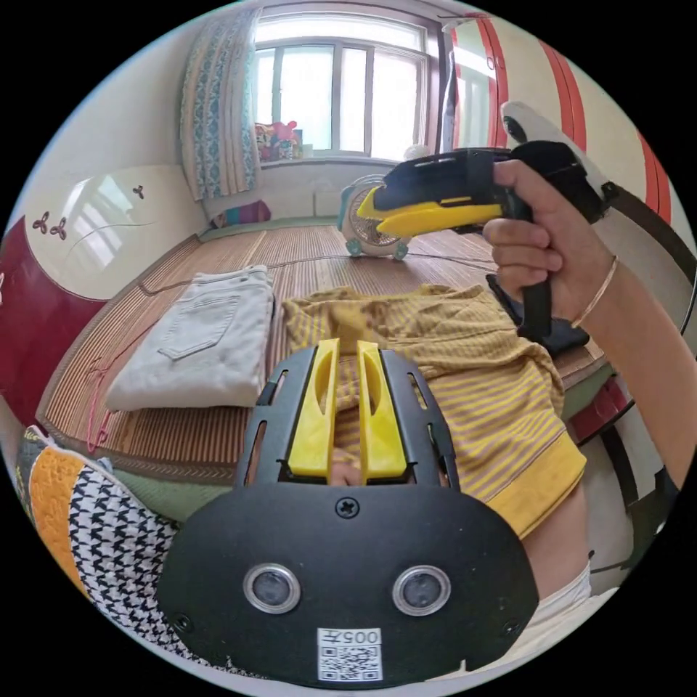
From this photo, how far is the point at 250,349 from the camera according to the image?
25.3 cm

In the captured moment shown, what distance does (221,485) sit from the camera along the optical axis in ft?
0.690

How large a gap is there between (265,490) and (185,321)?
0.374 meters

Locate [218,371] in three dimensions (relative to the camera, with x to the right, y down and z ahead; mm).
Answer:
(-166, 22, 226)

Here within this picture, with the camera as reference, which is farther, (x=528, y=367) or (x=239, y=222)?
(x=239, y=222)

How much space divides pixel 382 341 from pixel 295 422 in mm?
321

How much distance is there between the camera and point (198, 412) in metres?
0.276

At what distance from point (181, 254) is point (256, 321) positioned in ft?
3.382

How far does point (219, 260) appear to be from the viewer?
0.731 meters

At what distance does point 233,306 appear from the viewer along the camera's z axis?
30.3 cm

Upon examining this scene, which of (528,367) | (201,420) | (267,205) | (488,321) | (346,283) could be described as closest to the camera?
(201,420)

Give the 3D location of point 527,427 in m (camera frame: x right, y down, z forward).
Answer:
(0.270, 0.112, 0.229)

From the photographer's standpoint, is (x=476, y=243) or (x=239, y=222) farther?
(x=239, y=222)

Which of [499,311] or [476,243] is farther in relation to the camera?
[476,243]

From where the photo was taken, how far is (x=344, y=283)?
0.537 metres

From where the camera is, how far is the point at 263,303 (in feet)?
1.046

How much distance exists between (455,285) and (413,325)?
0.285 meters

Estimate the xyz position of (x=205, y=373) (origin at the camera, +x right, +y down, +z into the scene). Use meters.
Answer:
(-0.184, 0.025, 0.220)

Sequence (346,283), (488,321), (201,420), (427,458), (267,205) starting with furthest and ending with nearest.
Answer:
1. (267,205)
2. (346,283)
3. (488,321)
4. (201,420)
5. (427,458)

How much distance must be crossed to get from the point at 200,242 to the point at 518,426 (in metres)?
1.634

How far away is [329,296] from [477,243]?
1.114 meters

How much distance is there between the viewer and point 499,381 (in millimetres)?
318

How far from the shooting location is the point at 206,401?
22.2 centimetres
